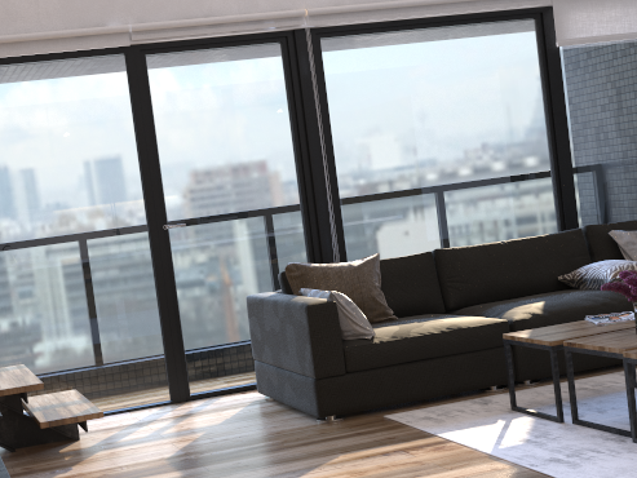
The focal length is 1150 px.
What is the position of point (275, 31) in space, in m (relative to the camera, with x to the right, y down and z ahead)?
(-0.25, -1.20, 6.71)

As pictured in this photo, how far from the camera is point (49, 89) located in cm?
626

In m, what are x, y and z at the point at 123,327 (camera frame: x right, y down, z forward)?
(-1.10, 0.50, 6.40)

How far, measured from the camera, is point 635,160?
24.9 ft

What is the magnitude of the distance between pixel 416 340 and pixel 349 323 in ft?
1.10

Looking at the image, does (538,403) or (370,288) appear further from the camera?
(370,288)

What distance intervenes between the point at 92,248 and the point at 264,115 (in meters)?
1.28

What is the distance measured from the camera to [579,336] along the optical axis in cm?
495

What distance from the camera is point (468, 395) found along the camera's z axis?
576 centimetres

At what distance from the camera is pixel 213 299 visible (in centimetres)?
661

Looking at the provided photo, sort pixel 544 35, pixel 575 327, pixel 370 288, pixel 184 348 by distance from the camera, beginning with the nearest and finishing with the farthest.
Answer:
pixel 575 327
pixel 370 288
pixel 184 348
pixel 544 35

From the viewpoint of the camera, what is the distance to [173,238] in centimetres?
653

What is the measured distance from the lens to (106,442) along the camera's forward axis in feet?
18.3

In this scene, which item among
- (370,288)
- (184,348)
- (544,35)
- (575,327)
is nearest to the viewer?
(575,327)

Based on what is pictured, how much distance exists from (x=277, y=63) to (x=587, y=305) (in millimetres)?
2240

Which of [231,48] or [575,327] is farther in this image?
[231,48]

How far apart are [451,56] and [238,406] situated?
8.38 feet

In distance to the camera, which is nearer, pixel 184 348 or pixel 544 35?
pixel 184 348

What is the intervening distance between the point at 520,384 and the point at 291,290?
4.20 feet

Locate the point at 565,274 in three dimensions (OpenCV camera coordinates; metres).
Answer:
(1.39, 0.20, 6.67)

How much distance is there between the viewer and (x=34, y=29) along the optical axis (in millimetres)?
6167

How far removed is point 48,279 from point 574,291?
2.90m

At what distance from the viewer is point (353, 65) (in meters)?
6.92
